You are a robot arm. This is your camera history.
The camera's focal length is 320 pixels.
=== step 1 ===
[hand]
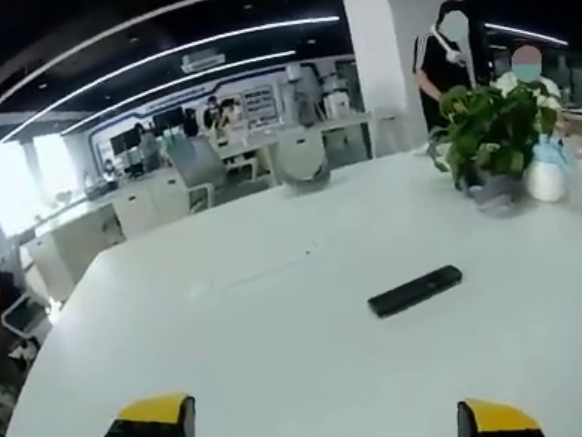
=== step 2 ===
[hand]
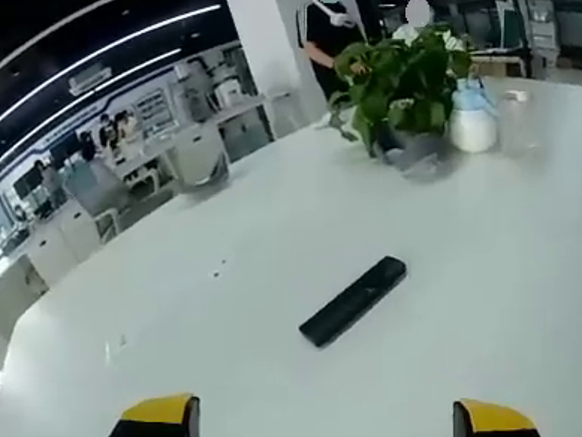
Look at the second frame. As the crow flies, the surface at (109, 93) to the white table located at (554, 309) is nineteen feet.
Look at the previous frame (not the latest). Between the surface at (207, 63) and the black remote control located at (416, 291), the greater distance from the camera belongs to the surface at (207, 63).
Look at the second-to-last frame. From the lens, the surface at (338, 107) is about eleven feet away.
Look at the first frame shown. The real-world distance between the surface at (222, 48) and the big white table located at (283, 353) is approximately nineteen feet.
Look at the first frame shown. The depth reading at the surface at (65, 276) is eight feet.
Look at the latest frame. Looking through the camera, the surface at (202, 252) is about two feet away.
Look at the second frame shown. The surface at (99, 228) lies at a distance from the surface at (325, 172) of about six feet.
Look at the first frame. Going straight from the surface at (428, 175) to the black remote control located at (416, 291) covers two feet.
